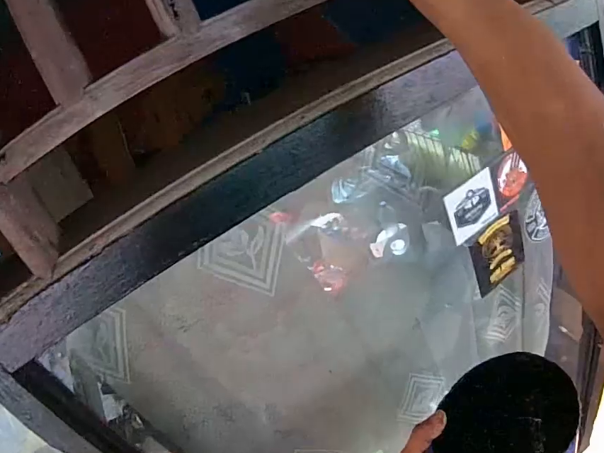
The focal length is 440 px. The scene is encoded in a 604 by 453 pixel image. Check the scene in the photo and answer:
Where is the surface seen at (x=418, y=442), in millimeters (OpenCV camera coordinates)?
(107, 203, 364)

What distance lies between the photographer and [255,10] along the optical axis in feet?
0.765

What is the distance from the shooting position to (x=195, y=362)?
0.417 m

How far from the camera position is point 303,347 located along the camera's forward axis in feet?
1.521

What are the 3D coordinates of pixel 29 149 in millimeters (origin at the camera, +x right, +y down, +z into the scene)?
(-157, -44, 213)

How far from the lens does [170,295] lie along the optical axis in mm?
384

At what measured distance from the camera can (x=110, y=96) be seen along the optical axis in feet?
0.732

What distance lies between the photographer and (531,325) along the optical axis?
2.101ft

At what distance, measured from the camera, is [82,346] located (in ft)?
1.136

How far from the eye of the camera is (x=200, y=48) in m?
0.232

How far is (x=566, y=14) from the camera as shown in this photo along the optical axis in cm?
32.5
